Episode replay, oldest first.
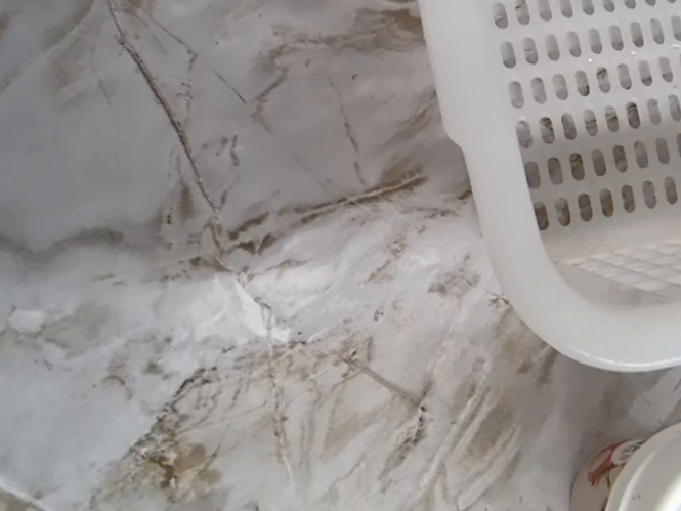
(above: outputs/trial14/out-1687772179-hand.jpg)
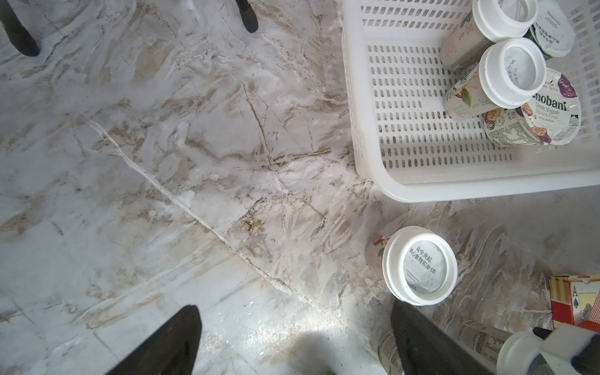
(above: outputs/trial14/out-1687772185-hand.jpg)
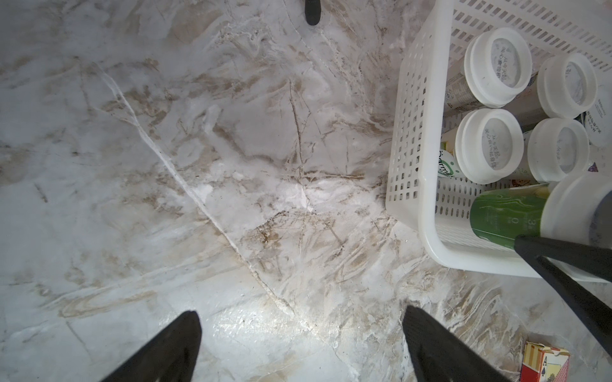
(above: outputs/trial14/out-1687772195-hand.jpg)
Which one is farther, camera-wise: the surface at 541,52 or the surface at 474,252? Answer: surface at 541,52
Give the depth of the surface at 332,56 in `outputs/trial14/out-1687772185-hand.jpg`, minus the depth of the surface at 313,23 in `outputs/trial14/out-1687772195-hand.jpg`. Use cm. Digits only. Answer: 4.5
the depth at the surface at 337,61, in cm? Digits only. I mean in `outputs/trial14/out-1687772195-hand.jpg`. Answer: 25.8
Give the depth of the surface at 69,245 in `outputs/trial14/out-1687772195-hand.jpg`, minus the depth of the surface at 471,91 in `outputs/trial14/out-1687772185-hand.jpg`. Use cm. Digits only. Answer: -6.3
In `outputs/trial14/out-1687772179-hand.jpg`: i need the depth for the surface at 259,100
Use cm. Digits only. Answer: 26.8
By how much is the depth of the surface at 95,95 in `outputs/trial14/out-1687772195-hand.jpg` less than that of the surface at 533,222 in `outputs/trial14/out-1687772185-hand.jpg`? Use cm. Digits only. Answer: 11.9
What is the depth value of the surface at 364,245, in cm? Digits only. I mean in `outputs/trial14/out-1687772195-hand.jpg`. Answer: 26.6
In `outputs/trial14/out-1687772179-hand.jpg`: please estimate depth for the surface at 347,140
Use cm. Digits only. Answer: 26.7
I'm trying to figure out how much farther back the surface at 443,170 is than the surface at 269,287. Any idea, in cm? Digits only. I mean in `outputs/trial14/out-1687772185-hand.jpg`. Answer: 4.6
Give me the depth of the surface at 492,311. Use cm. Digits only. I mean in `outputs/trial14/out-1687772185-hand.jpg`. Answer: 29.1
